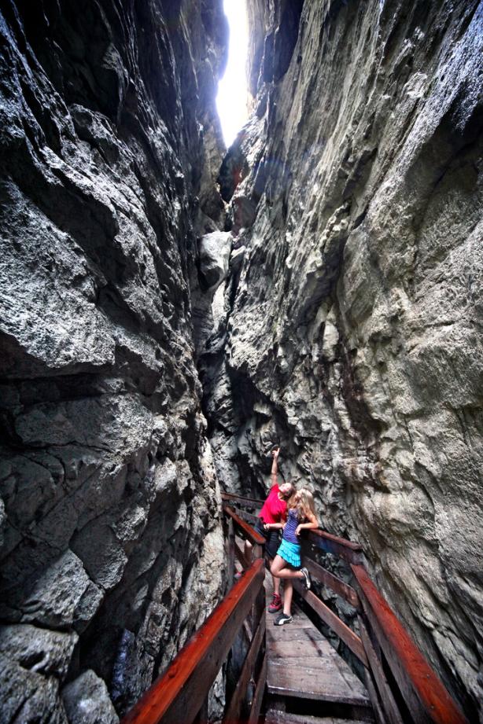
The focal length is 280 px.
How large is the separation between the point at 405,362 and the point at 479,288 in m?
1.12

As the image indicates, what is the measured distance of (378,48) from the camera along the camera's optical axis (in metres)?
3.60

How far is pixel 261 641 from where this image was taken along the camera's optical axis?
240 centimetres

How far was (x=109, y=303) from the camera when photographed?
3299mm

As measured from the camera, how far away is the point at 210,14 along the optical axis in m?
10.7

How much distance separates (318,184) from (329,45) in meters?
2.76

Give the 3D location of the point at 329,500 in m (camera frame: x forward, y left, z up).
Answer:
(5.33, -1.67, -2.62)

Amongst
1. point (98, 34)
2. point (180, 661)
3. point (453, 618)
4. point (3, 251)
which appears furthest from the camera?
point (98, 34)

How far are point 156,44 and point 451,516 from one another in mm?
9533

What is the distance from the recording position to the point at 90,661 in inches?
86.5

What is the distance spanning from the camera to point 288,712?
2478 mm

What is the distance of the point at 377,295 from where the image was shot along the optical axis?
3689mm

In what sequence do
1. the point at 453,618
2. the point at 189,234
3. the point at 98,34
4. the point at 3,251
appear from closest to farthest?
the point at 3,251, the point at 453,618, the point at 98,34, the point at 189,234

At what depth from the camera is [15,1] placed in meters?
2.67

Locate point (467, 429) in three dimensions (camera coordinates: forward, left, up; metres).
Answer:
(2.39, -1.92, -0.57)

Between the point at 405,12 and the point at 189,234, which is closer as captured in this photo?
the point at 405,12

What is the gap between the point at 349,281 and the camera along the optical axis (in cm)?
438

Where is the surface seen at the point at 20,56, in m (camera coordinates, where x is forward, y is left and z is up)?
(2.39, 1.87, 2.60)

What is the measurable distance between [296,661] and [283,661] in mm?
142

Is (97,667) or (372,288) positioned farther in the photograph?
(372,288)

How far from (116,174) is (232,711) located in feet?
17.8

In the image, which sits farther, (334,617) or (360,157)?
(360,157)

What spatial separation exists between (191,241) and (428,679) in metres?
9.96
